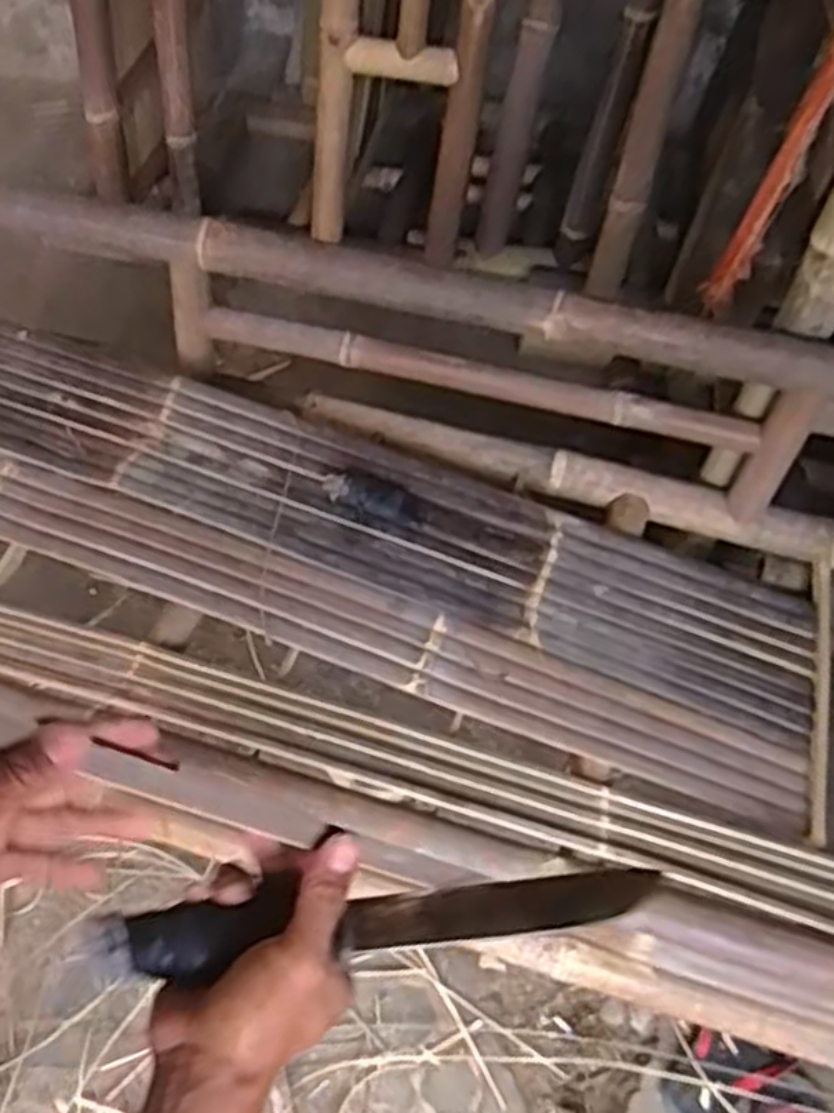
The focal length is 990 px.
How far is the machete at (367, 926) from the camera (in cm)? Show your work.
Edges: (101, 955), (650, 870)
Physical span ≈ 27.3 cm
Span in pixels = √((650 − 101)² + (955 − 870)²) = 556 px
Depth = focal length × physical span / span in pixels = 990 × 27.3 / 556 = 48.6 cm
